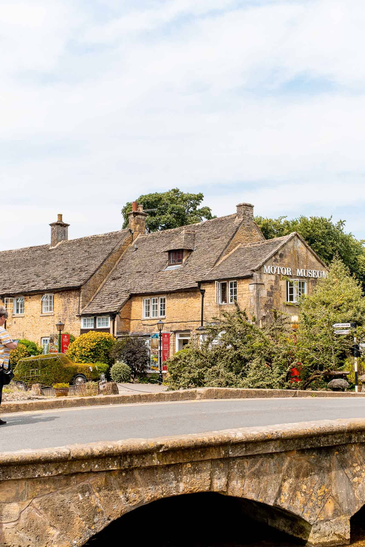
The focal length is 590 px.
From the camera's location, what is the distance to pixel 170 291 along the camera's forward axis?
3250 centimetres

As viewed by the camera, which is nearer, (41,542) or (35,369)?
(41,542)

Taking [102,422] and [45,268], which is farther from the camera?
[45,268]

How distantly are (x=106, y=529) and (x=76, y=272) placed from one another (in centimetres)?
3127

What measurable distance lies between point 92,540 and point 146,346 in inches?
943

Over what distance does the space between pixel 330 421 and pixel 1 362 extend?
15.5ft

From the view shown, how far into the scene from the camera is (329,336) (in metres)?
22.5

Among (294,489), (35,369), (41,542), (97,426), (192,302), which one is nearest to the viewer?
(41,542)

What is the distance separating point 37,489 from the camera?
5188 mm

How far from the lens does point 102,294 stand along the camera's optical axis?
1476 inches

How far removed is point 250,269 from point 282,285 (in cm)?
235

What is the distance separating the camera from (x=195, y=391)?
14.9 metres

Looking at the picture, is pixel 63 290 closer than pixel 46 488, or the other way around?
pixel 46 488

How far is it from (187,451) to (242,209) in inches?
1158

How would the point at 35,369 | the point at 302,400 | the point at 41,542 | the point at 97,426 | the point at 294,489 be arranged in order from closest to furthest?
the point at 41,542, the point at 294,489, the point at 97,426, the point at 302,400, the point at 35,369

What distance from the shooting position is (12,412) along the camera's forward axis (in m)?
11.1

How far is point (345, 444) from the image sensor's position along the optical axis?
23.5 ft

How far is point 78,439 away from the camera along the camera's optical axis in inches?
279

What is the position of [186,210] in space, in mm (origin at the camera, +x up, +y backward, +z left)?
(6054, -56344, -420)

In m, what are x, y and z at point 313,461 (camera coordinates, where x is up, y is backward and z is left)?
(-2.22, -6.92, -1.55)

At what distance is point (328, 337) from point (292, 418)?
516 inches

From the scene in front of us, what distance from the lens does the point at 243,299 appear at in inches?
1157

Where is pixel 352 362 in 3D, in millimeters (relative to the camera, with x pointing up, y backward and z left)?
(-3446, -22781, -6595)
